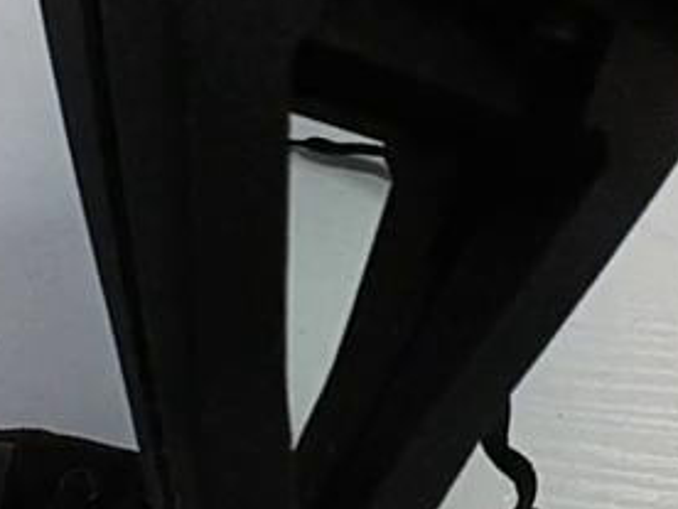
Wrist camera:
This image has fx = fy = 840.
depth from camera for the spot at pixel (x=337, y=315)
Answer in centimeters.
25.7 centimeters
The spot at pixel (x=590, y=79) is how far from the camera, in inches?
3.1 inches
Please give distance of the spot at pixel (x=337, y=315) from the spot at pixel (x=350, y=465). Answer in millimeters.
168 millimeters
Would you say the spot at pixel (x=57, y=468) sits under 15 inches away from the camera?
Yes
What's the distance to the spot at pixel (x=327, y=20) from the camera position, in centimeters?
6.7 centimeters
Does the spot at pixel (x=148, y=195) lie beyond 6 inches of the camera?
No
